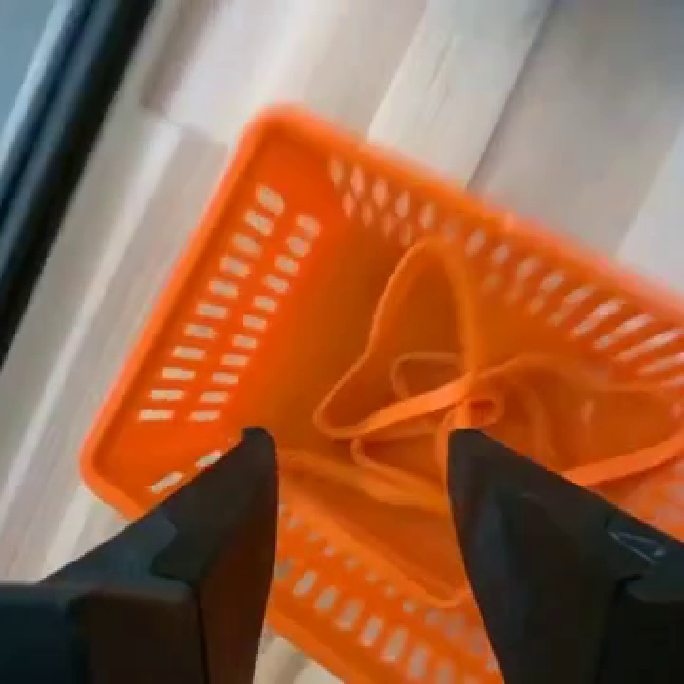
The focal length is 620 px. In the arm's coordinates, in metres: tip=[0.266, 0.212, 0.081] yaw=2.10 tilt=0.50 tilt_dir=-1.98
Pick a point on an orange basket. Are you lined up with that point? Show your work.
Orange basket: pixel (456, 361)
Going straight down, the gripper lands at: (427, 423)
Offset right in the image ≈ 0.010 m
Offset up in the image ≈ 0.019 m
Image right, in the arm's axes = (cos(yaw), sin(yaw)) = (cos(2.10), sin(2.10)) = (-0.505, 0.863)
Image up, in the arm's axes = (-sin(yaw), cos(yaw)) = (-0.863, -0.505)
Move = offset right × image right + offset up × image up = 0.010 × (-0.505, 0.863) + 0.019 × (-0.863, -0.505) = (-0.021, -0.001) m
New position = tip + move = (0.266, 0.212) + (-0.021, -0.001) = (0.245, 0.211) m
Length of the move = √((-0.021)² + (-0.001)²) = 0.021 m
Lined up (within 0.02 m)? 0.021 ≥ 0.02, so no
